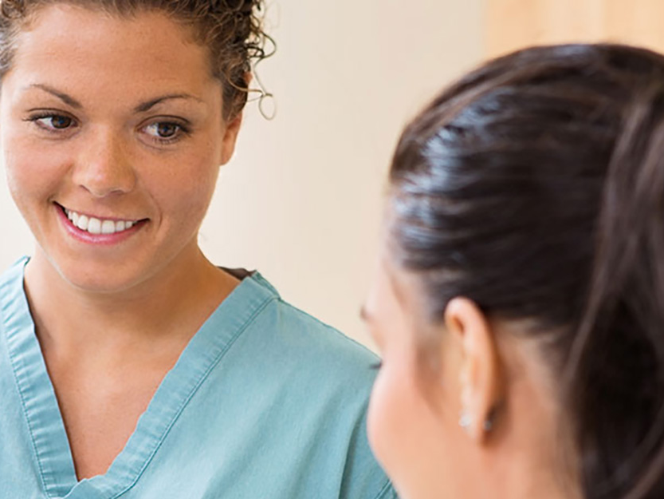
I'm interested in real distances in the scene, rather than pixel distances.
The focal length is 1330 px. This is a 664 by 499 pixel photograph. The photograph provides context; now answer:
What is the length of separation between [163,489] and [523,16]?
1.50 metres

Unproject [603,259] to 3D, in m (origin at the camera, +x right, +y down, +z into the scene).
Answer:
(0.13, 0.00, 0.67)

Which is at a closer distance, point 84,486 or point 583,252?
point 583,252

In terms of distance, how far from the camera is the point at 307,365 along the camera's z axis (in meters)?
1.26

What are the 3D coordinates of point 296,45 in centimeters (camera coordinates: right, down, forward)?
(-7, -39, 258)

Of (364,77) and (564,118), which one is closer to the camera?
(564,118)

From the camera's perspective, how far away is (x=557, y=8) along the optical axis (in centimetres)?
235

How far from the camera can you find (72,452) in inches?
48.5

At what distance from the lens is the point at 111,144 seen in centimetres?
112

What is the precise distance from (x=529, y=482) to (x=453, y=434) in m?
0.06

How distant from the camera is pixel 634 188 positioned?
0.66 meters

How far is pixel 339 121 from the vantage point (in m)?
2.63

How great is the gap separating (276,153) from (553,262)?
1.93 m

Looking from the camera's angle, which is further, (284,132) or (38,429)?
(284,132)

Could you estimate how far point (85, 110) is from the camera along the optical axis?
3.69 ft

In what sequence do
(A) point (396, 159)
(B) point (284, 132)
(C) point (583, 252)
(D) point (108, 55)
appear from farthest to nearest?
(B) point (284, 132) > (D) point (108, 55) > (A) point (396, 159) > (C) point (583, 252)

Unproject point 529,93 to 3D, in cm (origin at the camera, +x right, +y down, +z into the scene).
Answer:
(11, -9, 74)

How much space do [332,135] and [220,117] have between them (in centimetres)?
142

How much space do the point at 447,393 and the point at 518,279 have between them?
4.3 inches

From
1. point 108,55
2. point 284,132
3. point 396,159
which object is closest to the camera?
point 396,159

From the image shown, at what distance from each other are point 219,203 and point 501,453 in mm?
1881

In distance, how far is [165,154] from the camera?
3.78ft

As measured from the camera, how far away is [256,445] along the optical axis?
47.3 inches
